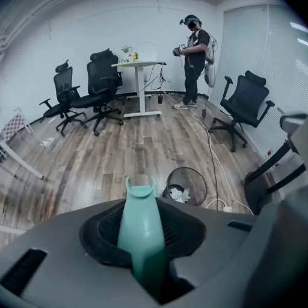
Q: Let me know the depth of the spot at x=70, y=98.
A: 86 cm
Q: Compare the depth of the spot at x=208, y=130 and the spot at x=199, y=103; which is closer to the camera?
A: the spot at x=208, y=130
Q: Now find how far the spot at x=70, y=98 is from the spot at x=88, y=146.
A: 84 cm
